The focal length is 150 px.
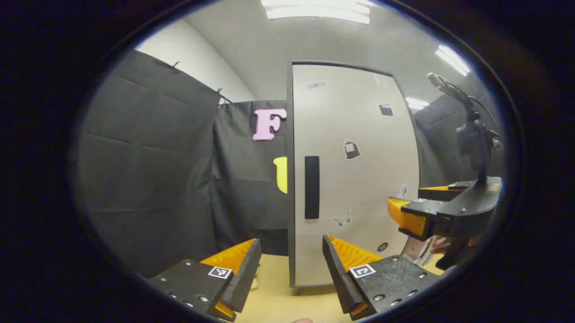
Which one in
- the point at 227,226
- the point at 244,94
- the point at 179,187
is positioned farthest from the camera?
the point at 244,94

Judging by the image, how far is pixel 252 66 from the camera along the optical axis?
68.47 inches

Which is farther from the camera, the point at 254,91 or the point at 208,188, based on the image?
the point at 254,91

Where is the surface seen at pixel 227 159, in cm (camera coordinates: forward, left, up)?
(97.0, 43.4, 4.1)

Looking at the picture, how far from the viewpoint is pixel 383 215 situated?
0.955 ft

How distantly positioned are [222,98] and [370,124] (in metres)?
1.383

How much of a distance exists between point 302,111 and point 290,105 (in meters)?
0.038

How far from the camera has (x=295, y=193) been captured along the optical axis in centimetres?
31.7

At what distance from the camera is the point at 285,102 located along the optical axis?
3.828 ft

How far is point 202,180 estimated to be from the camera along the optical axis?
0.878m

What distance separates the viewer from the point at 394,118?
31.2 centimetres

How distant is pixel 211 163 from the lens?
0.966m

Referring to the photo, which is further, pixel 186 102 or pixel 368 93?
pixel 186 102

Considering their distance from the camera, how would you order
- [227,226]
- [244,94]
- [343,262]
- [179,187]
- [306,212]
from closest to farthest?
[343,262] < [306,212] < [179,187] < [227,226] < [244,94]

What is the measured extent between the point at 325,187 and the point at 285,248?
830 mm

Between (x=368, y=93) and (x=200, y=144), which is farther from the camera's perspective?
(x=200, y=144)

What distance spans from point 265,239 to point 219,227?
1.167 feet

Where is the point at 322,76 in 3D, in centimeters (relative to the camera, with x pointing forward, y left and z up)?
(34.0, -10.2, 29.3)

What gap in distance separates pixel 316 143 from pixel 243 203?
785 mm

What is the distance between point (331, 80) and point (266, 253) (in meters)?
1.179

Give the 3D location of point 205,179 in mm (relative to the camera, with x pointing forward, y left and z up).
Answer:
(897, 585, -123)

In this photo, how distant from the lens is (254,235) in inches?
34.54

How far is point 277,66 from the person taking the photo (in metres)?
1.773
